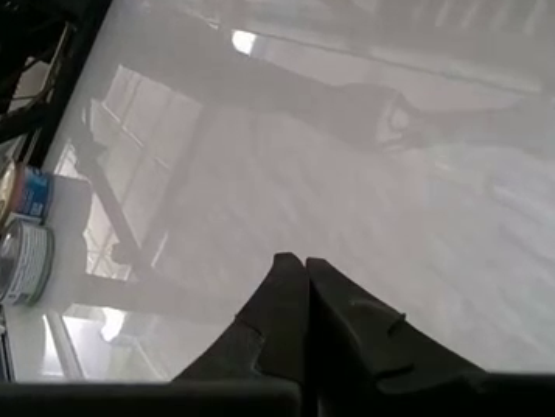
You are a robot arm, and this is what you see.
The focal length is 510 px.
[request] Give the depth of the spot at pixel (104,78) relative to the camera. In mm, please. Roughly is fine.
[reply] 513 millimetres
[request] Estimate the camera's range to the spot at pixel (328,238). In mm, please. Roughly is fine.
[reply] 226 millimetres
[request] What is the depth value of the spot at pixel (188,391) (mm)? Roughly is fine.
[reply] 35 millimetres
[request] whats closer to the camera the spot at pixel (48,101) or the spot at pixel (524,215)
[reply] the spot at pixel (524,215)
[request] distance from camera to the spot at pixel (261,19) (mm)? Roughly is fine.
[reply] 315 millimetres
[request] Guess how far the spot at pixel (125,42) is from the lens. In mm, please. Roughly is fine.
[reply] 497 millimetres
